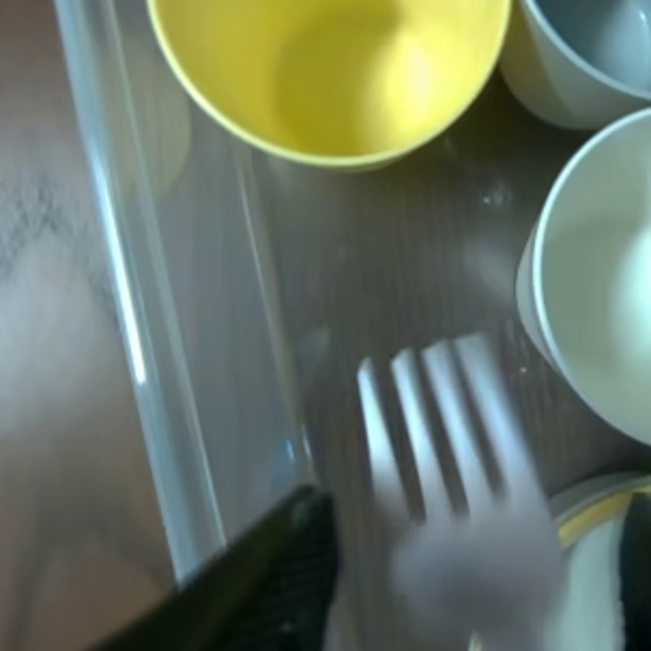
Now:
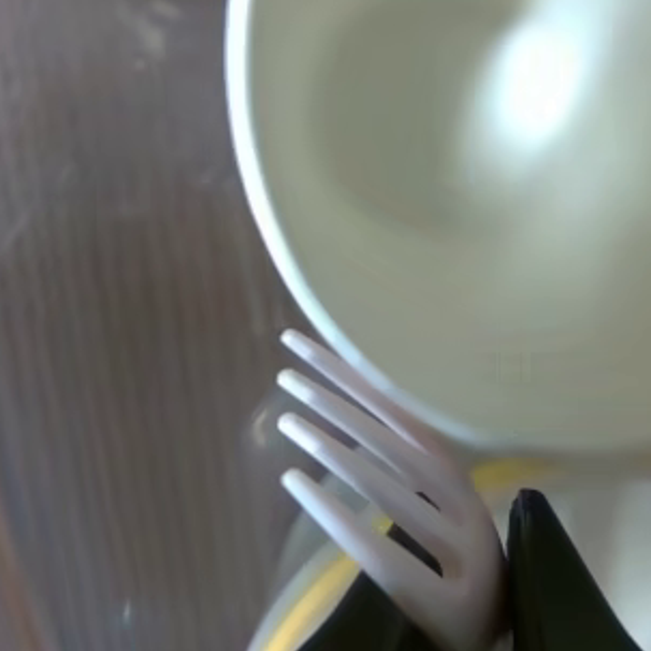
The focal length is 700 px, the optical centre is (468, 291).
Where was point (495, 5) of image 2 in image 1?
[638, 224]
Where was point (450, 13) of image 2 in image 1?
[611, 232]
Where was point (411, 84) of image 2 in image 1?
[591, 277]
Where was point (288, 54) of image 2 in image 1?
[518, 268]
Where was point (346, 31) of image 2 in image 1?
[550, 251]
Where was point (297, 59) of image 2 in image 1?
[523, 270]
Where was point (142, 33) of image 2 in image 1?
[436, 266]
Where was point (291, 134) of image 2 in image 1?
[521, 314]
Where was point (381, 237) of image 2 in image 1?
[581, 374]
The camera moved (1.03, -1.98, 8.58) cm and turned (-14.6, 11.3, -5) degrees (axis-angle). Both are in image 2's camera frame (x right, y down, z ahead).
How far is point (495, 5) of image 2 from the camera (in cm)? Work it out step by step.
In image 1: (638, 224)
Lens distortion: small
Without the rotation = (638, 224) rotated by (14.6, -11.3, 5) degrees = (515, 50)
Disparity in y = 50 - 5 = 45 px
Pixels from centre = 50 - 291 = -241 px
Depth = (focal length × move down - pixels from centre × move ahead) / disparity = (700 × (-1.98) - (-241) × 8.58) / 45 = (-1386 - (-2067.78)) / 45 = 681.78 / 45 = 15.2 cm
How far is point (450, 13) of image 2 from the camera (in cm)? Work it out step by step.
In image 1: (611, 232)
Lens distortion: small
Without the rotation = (611, 232) rotated by (14.6, -11.3, 5) degrees = (487, 55)
Disparity in y = 55 - 13 = 42 px
Pixels from centre = 55 - 291 = -236 px
Depth = (focal length × move down - pixels from centre × move ahead) / disparity = (700 × (-1.98) - (-236) × 8.58) / 42 = (-1386 - (-2024.88)) / 42 = 638.88 / 42 = 15.2 cm
